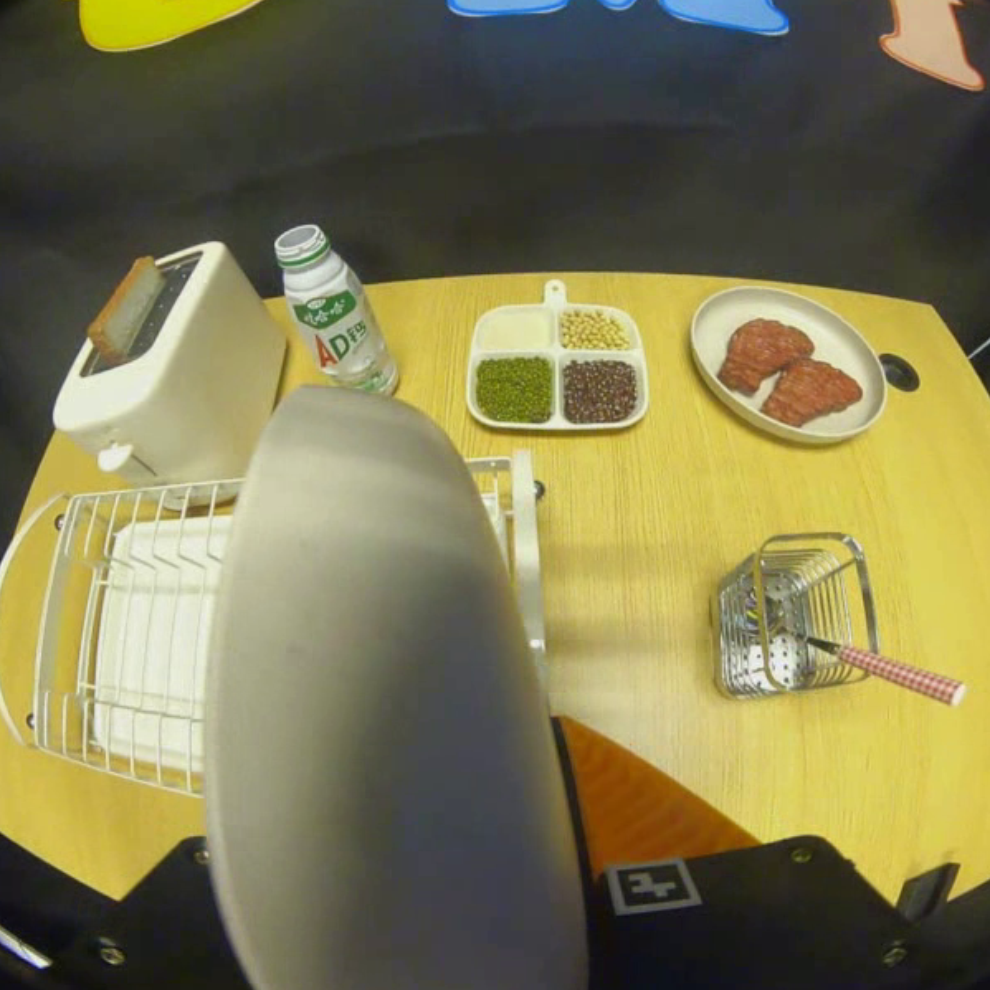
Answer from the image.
To look directly at the small bottle near column 324, row 293, should a person sharing the camera's viewpoint turn right or left?

left

Because of the white toaster, which side of the frame is the safe lane, right or left?

right

If the small bottle near column 324, row 293's image x-coordinate (increasing rightward) were mistakenly reported using the white toaster's, would the value be too small or too large?

too small

